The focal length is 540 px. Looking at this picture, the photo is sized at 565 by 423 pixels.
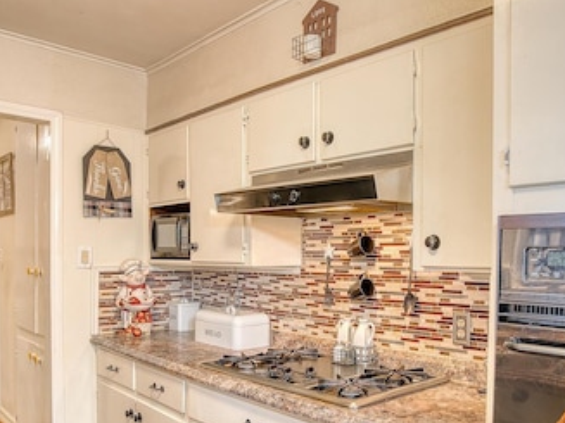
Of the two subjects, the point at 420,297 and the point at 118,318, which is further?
the point at 118,318

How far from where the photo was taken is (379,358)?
2.19 metres

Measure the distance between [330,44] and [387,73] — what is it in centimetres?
37

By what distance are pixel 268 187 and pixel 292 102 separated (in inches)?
16.2

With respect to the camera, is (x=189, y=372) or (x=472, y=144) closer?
(x=472, y=144)

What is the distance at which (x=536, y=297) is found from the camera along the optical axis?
3.66 feet

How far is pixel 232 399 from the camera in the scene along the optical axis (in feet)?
6.62

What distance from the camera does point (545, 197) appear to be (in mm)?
1130

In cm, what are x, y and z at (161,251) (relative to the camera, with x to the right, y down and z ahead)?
(-67, 24, 320)

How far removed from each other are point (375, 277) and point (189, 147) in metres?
1.29

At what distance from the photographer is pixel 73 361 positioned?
3113 millimetres

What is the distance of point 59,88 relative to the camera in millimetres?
3220

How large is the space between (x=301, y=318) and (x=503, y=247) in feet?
5.35

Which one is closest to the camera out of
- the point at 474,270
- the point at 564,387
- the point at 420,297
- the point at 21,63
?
the point at 564,387

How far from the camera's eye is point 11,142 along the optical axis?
4176 mm

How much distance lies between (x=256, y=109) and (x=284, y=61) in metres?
0.25

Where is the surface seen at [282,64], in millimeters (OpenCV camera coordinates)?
(14, -635, 2485)

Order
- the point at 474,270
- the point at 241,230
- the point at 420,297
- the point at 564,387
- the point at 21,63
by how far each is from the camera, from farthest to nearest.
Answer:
the point at 21,63
the point at 241,230
the point at 420,297
the point at 474,270
the point at 564,387

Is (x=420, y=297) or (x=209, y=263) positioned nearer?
(x=420, y=297)

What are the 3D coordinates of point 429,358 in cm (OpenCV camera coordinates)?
(58, 58, 203)

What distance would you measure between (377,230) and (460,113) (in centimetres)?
77

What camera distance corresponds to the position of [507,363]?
3.73 feet

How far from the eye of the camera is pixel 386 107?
6.31 ft
